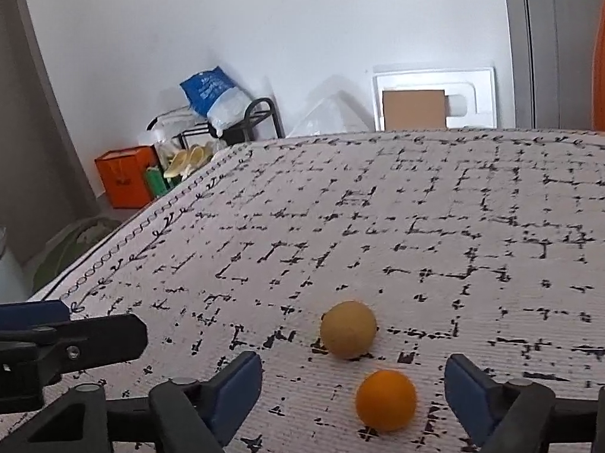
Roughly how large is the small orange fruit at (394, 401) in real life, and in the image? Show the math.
Physical span ~ 2.4 cm
Edge pixels: (355, 401), (416, 401)
Apparent span = 416 - 355 = 61 px
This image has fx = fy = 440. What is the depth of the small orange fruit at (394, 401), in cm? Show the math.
Depth = focal length * physical span / apparent span = 440 * 2.4 / 61 = 17.3 cm
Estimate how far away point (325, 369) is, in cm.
20.7
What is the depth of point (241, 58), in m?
1.78
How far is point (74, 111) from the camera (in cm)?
220.5
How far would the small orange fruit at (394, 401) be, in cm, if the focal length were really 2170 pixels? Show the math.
Depth = focal length * physical span / apparent span = 2170 * 2.4 / 61 = 85.4 cm
